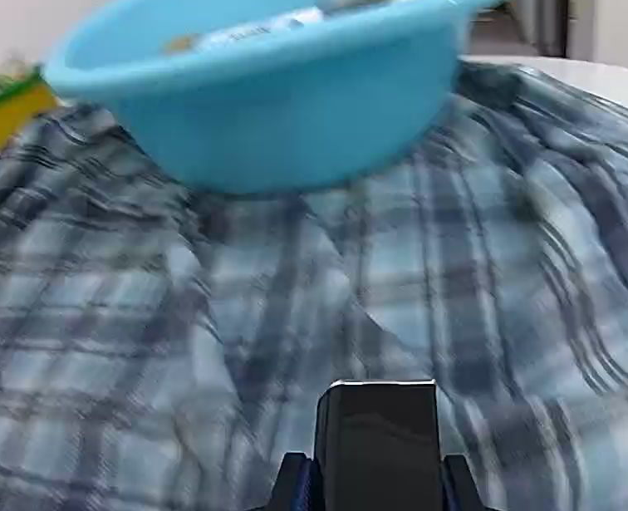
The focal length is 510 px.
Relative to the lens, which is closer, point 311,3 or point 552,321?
point 552,321

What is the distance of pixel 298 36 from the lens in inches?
7.56

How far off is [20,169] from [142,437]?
0.348 metres

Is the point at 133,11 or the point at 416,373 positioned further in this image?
the point at 133,11

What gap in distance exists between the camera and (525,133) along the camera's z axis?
284 millimetres

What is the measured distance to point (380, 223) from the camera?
0.263 metres

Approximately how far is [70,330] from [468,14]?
25.3 cm

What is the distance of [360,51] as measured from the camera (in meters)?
0.220

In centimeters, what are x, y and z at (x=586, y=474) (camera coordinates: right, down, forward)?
(8.2, 6.4, 12.7)

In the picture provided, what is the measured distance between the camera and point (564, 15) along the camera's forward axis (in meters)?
2.126

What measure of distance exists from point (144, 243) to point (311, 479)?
231 millimetres

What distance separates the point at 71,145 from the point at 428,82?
0.336 metres

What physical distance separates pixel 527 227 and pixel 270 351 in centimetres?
13.8

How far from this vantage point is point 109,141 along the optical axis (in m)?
0.448

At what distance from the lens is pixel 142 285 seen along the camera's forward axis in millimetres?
267

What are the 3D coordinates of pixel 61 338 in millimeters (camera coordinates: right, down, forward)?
(-136, 39, 247)

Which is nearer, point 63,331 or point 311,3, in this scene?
point 63,331

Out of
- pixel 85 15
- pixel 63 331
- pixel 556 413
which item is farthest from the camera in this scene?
pixel 85 15

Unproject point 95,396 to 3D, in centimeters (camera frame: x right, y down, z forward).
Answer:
(-9.9, 5.9, 20.7)

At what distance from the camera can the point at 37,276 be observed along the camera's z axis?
0.299m

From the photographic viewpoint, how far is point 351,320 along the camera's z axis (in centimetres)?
18.7

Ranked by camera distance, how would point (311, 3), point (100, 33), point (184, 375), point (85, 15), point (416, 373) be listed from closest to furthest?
point (416, 373), point (184, 375), point (100, 33), point (311, 3), point (85, 15)

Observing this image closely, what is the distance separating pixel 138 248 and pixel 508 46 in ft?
10.358
